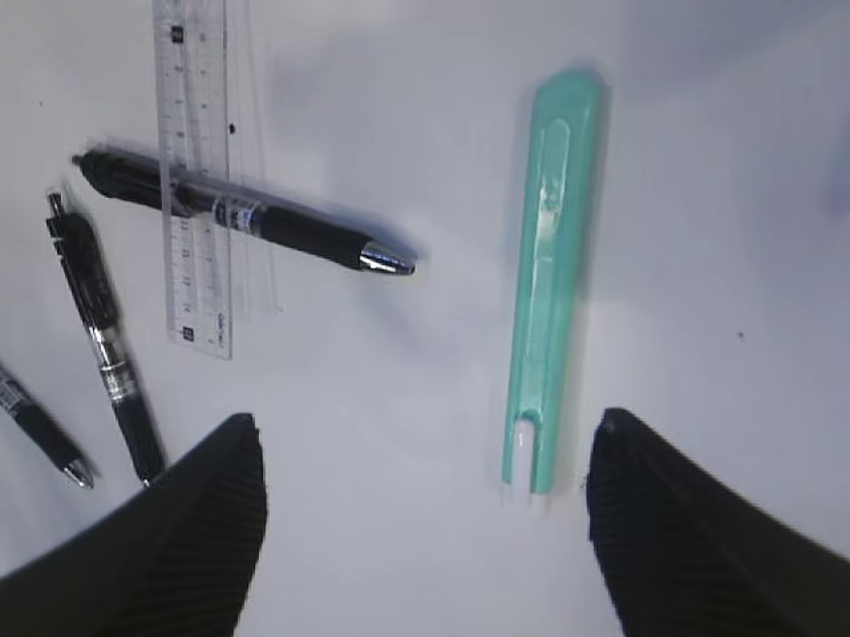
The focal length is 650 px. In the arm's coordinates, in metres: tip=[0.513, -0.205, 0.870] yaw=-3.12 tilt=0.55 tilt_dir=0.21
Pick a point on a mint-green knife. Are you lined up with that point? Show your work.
Mint-green knife: at (553, 274)
Spot straight below the gripper: (550, 277)
Error right in the image ≈ 0.000 m
Error up in the image ≈ 0.001 m
Image right, in the arm's axes = (cos(yaw), sin(yaw)) = (cos(-3.12), sin(-3.12)) = (-1.000, -0.022)
Image up, in the arm's axes = (-sin(yaw), cos(yaw)) = (0.022, -1.000)
Move = error right · image right + error up · image up = 0.000 · (-1.000, -0.022) + 0.001 · (0.022, -1.000) = (0.000, -0.001) m
Target = tip + move = (0.513, -0.205) + (0.000, -0.001) = (0.513, -0.206) m
Length of the move = √(0.000² + (-0.001)²) = 0.001 m
Lined up (within 0.02 m)? 0.001 < 0.02, so yes
